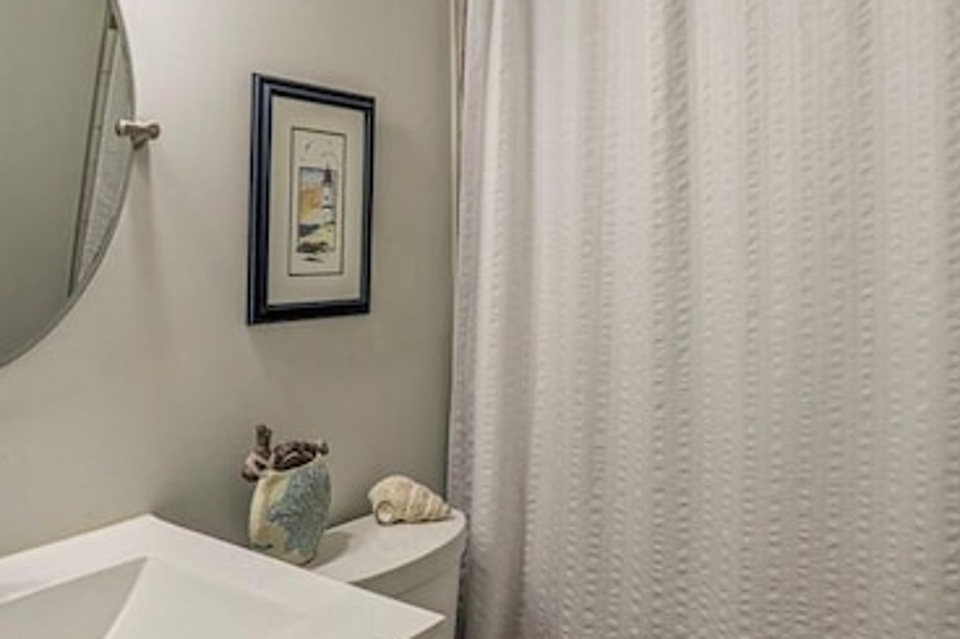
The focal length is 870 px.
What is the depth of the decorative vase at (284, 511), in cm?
129.2
